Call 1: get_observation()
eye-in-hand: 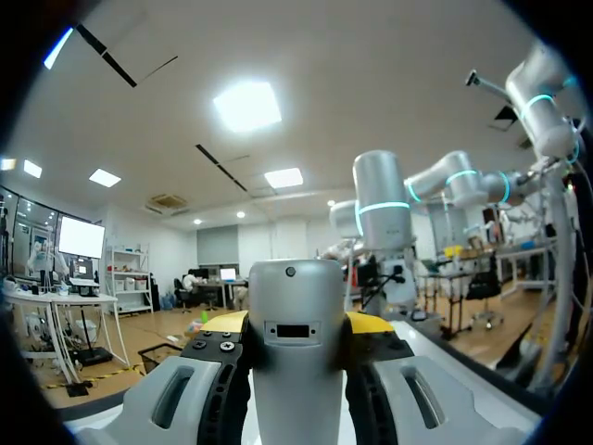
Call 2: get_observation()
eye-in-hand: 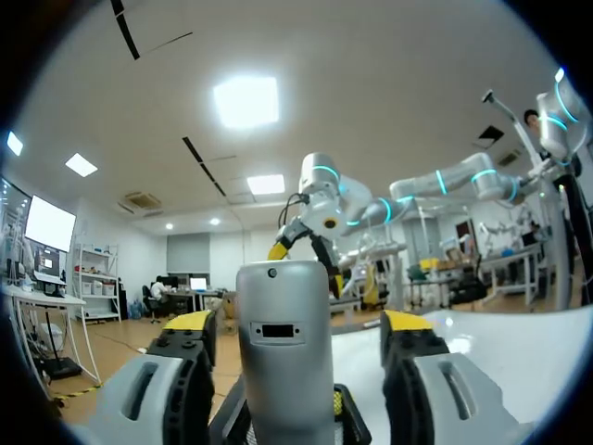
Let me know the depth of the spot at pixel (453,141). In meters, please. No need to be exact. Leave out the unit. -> 2.2
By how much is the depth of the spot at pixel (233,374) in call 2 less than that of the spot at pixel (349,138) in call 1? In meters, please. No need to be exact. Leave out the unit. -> 1.0
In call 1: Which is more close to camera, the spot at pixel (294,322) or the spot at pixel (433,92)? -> spot at pixel (294,322)
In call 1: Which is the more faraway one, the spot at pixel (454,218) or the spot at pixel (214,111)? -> spot at pixel (454,218)
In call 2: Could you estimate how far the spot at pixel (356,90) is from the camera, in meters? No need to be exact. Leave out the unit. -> 1.6
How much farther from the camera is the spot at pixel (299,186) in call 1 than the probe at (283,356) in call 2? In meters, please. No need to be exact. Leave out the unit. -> 3.9
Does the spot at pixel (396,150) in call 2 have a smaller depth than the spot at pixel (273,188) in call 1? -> Yes.
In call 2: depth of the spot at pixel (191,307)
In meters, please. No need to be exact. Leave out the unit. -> 4.2
